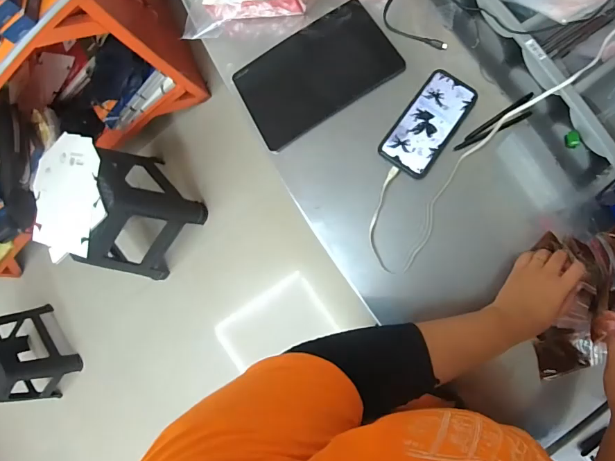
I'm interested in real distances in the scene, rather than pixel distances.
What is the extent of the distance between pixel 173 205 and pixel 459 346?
1.198 meters

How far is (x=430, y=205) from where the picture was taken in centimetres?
59.4

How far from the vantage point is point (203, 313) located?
1.826 m

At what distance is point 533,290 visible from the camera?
1.517 feet

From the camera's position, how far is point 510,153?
1692mm

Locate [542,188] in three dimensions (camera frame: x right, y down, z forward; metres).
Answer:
(0.997, -0.163, 1.609)

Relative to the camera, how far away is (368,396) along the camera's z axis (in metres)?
1.302

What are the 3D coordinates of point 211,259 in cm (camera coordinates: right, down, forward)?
(-39.5, 12.2, 170.5)

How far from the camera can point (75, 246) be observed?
1146mm

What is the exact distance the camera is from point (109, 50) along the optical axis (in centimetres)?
145.3

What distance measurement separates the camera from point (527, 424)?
568mm

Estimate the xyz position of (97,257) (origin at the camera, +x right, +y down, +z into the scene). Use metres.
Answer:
(-0.662, 0.105, 1.209)

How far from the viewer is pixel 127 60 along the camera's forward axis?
1.444 metres
